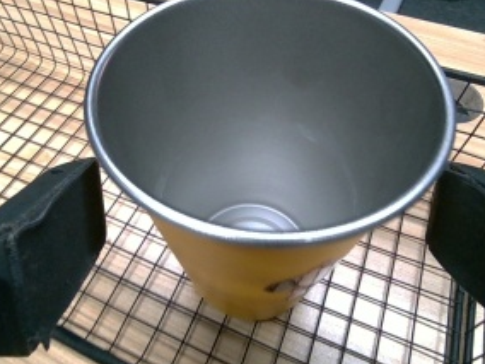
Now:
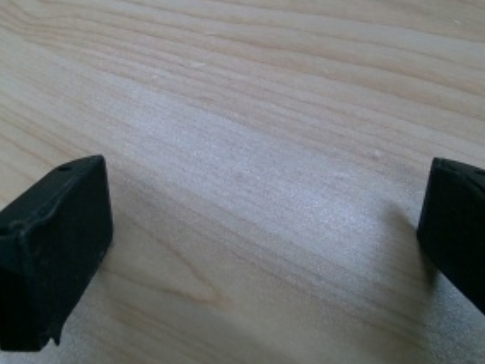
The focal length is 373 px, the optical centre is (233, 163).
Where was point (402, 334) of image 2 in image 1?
out of view
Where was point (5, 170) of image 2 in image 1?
out of view
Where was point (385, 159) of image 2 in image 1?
out of view
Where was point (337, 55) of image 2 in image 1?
out of view
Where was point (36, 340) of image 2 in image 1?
on the gripper
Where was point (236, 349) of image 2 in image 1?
out of view
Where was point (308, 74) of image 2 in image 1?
out of view
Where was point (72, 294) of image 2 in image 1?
on the gripper
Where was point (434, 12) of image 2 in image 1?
out of view
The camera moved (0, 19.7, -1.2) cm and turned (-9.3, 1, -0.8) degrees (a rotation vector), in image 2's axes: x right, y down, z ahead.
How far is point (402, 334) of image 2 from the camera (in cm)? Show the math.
Match in image 1: out of view, so can't triangulate
Estimated depth ≈ 8.9 cm
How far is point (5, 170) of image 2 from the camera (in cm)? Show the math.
Match in image 1: out of view, so can't triangulate
Estimated depth ≈ 10.8 cm
